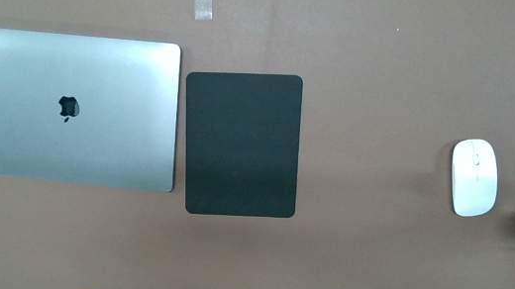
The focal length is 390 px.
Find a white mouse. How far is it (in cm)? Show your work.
Pixel: (473, 154)
Opposite edges: (474, 140), (474, 215)
Span in pixels = 215 - 140 = 75 px
Real span ~ 10.8 cm
Distance from the camera = focal length * real span / span in pixels = 390 * 10.8 / 75 = 56.2 cm
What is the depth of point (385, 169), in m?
0.553
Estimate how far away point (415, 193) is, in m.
0.558
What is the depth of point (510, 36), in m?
0.513
